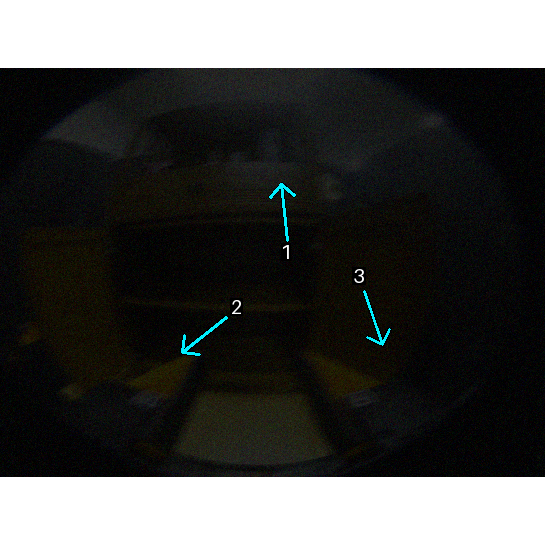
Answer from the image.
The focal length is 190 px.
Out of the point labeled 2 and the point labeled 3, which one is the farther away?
point labeled 2
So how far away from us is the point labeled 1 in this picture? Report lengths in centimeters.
36.0
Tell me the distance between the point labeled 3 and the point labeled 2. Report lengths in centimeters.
68.8
